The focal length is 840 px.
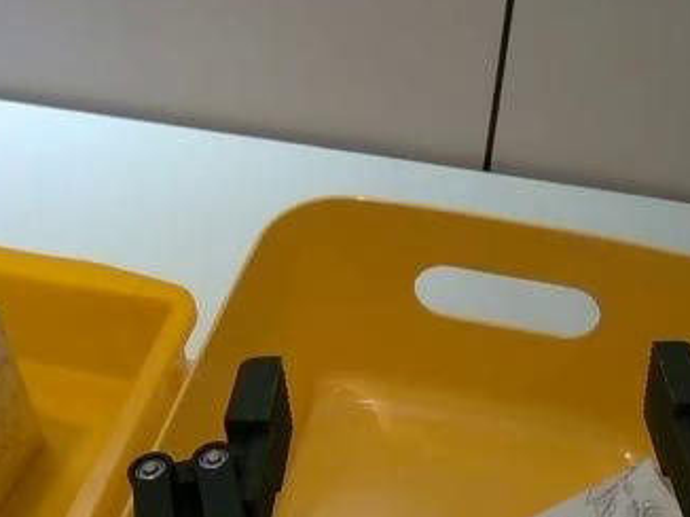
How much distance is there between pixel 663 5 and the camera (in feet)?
1.367

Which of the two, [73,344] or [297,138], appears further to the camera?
[297,138]

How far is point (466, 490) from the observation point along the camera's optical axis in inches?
14.88

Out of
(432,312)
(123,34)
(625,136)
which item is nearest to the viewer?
(432,312)

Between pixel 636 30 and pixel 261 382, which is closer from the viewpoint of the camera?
pixel 261 382

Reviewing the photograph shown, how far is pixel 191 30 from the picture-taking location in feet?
1.722

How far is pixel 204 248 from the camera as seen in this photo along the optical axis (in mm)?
492

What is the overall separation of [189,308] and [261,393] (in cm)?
20.0

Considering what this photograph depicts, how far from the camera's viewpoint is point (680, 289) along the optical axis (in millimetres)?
330

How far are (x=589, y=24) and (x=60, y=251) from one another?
32.0 centimetres

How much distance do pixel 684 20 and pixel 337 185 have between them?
22.5 cm

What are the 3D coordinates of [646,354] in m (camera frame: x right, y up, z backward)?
(0.135, -0.043, -0.359)

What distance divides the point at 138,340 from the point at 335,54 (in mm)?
214

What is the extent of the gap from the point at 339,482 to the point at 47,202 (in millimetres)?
262

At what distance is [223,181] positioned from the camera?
534mm

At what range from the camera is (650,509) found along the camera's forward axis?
12.30 inches

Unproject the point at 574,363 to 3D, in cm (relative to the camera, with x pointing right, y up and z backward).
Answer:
(10.6, -4.8, -37.5)

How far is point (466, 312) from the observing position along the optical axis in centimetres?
44.8

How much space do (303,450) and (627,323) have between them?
16.0 cm

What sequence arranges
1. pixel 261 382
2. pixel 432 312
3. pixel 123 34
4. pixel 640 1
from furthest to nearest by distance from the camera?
1. pixel 123 34
2. pixel 640 1
3. pixel 432 312
4. pixel 261 382

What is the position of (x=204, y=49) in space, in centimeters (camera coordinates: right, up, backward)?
(-8.6, 12.9, -53.3)

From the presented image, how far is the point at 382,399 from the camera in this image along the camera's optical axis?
413 mm

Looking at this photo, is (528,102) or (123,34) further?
(123,34)
